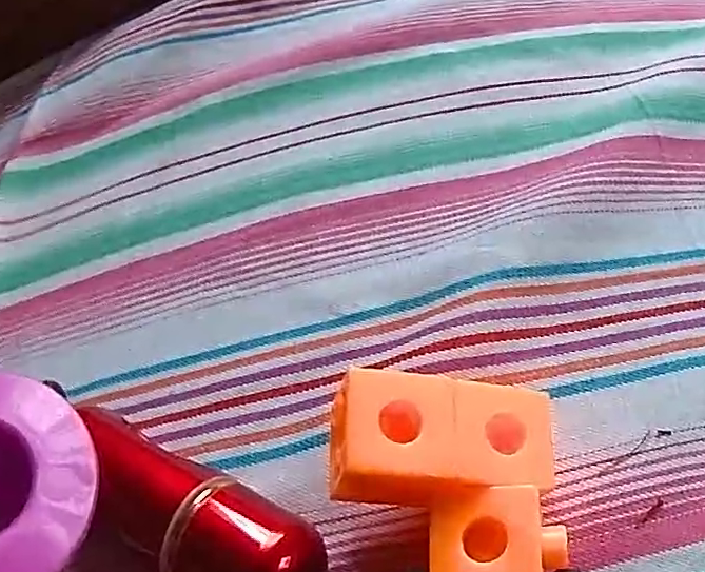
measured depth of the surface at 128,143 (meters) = 0.224
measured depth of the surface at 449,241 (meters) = 0.163
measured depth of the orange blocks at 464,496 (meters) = 0.105
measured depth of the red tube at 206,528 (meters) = 0.110
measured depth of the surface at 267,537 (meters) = 0.108
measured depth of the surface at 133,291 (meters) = 0.182
